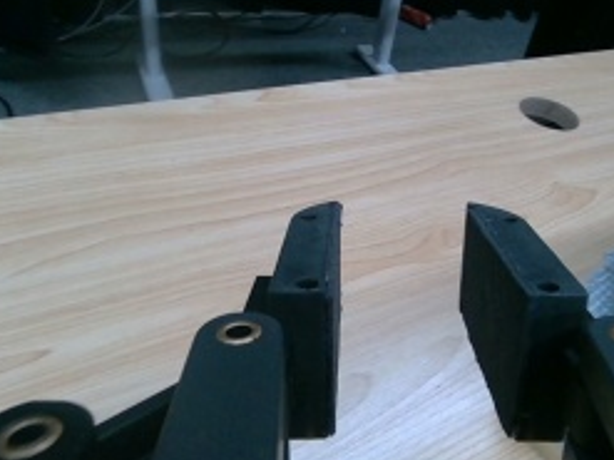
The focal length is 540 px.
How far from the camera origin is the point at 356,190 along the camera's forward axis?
32.2cm

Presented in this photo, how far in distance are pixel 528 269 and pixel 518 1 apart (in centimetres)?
262.0

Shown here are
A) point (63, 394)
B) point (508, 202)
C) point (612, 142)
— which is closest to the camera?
point (63, 394)

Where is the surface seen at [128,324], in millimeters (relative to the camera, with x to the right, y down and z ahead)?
(-76, 41, 240)

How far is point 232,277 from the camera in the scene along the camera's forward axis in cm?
26.4

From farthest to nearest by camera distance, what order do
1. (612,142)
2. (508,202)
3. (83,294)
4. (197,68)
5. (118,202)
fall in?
(197,68) > (612,142) > (508,202) > (118,202) > (83,294)

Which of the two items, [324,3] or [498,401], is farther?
[324,3]

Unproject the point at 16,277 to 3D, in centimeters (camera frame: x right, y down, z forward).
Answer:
(-13.0, 2.1, 25.3)

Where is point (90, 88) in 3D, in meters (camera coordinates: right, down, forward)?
(-0.587, -0.389, 1.516)

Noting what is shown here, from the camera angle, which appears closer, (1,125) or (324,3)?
(1,125)

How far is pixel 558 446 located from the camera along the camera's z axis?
0.670 feet

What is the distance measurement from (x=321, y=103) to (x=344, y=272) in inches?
6.41

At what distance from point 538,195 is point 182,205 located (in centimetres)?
21.9

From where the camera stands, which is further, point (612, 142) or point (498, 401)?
point (612, 142)

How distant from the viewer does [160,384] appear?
0.221 m

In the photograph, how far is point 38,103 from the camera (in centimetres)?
143.7

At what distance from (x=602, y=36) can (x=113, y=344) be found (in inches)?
56.69

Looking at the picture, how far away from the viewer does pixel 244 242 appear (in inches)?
11.08

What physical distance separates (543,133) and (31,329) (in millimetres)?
353

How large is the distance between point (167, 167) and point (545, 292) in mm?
276

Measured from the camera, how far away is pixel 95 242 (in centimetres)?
27.2

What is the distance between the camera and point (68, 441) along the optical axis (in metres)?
0.056

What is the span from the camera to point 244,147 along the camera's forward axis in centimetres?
34.0
